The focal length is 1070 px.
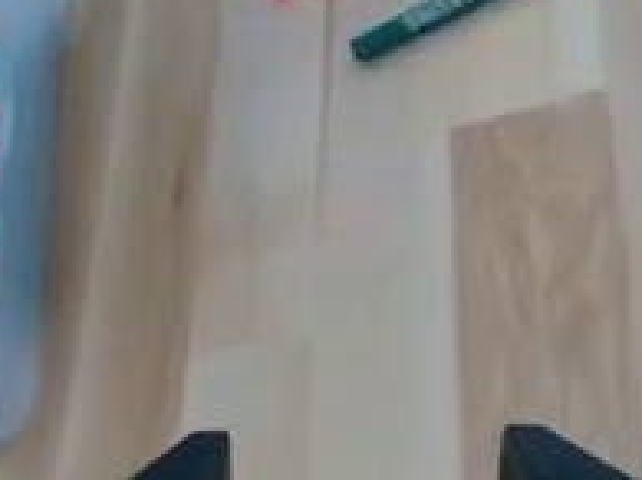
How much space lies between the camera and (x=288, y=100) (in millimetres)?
359

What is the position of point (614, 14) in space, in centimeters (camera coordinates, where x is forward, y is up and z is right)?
(31.1, 6.4, 8.3)

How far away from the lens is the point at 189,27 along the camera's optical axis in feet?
1.318

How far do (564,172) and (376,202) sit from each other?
5.6 centimetres

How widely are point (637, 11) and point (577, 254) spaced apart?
0.250 feet

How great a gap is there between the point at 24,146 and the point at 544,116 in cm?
19.4

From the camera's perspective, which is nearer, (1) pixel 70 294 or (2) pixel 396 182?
(2) pixel 396 182

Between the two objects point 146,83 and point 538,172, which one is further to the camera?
point 146,83

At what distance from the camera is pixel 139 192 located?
373 millimetres

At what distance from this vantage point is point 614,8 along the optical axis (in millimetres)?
311

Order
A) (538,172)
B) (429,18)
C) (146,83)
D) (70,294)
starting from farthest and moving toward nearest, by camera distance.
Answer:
1. (146,83)
2. (70,294)
3. (429,18)
4. (538,172)

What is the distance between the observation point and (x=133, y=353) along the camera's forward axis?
1.112 feet

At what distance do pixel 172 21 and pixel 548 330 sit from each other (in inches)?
8.15

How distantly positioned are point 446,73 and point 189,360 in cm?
11.8

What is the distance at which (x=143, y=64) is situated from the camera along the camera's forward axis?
15.93 inches

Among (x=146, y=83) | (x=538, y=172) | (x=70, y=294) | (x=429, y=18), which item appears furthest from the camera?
(x=146, y=83)

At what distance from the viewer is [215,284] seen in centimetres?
33.5

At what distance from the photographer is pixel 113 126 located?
0.397 metres

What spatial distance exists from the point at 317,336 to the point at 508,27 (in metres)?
0.110

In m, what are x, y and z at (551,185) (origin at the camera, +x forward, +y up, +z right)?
(0.294, 0.014, 0.062)

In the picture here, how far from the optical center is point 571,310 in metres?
0.273

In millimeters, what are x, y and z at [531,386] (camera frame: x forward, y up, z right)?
(268, -37, 52)
